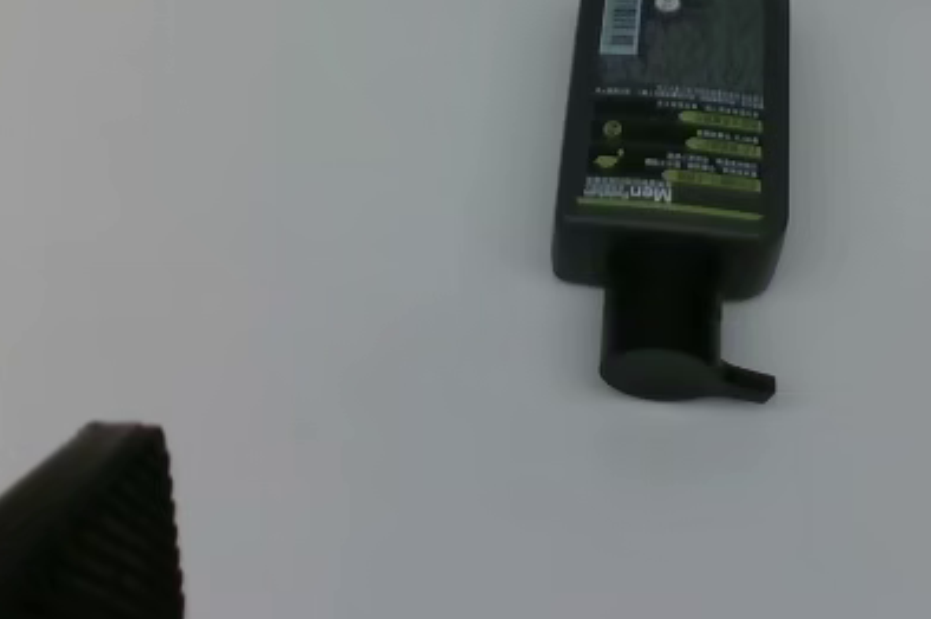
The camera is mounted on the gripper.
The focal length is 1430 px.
### Tell me if the dark green pump bottle near (674, 114) is further right than the fingers. Write 1 for yes and 0 for no.
1

### Estimate the camera's range to the dark green pump bottle near (674, 114). [meters] A rough figure will do. Digits only.
0.41

